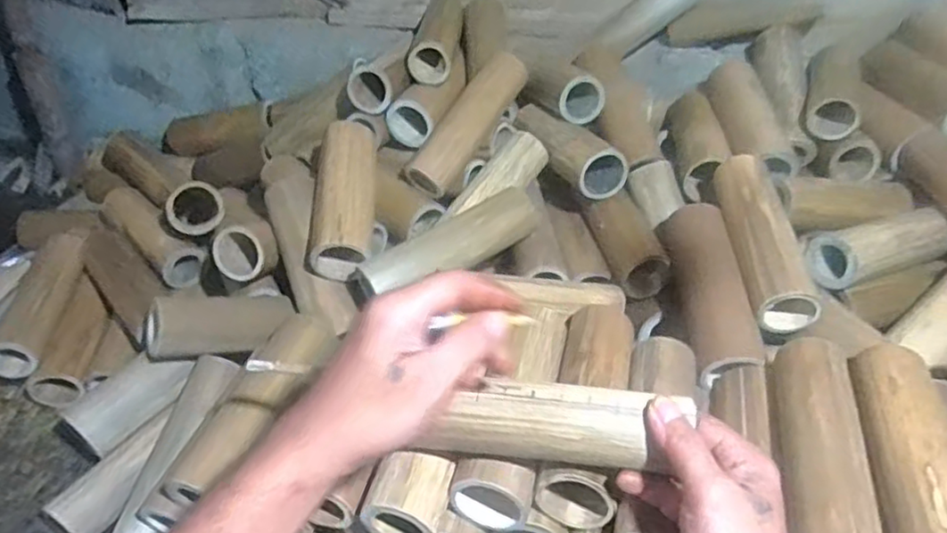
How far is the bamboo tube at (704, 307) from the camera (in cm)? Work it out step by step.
Endpoints: (685, 206), (733, 366)
Actual size ≈ 14.9 cm
Size in pixels = √((733 - 685)² + (366 - 206)²) = 167 px
Focal length ≈ 650 px
Depth = focal length × actual size / size in pixels = 650 × 14.9 / 167 = 58.0 cm
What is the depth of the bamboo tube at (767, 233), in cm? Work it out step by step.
Endpoints: (729, 157), (797, 332)
Actual size ≈ 16.8 cm
Size in pixels = √((797 - 729)² + (332 - 157)²) = 188 px
Depth = focal length × actual size / size in pixels = 650 × 16.8 / 188 = 58.1 cm
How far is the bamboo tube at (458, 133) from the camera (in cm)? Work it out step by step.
Endpoints: (517, 56), (419, 188)
Actual size ≈ 18.1 cm
Size in pixels = √((517 - 419)² + (188 - 56)²) = 164 px
Depth = focal length × actual size / size in pixels = 650 × 18.1 / 164 = 71.7 cm
